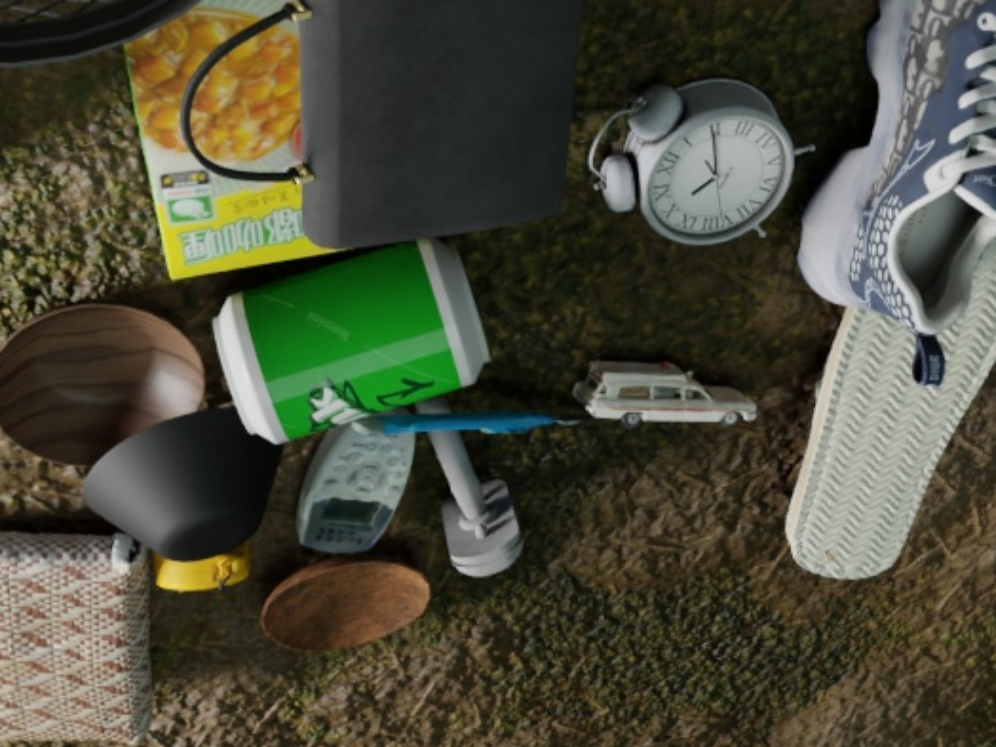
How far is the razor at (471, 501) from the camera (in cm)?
108.0
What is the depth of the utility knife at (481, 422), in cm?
105.3
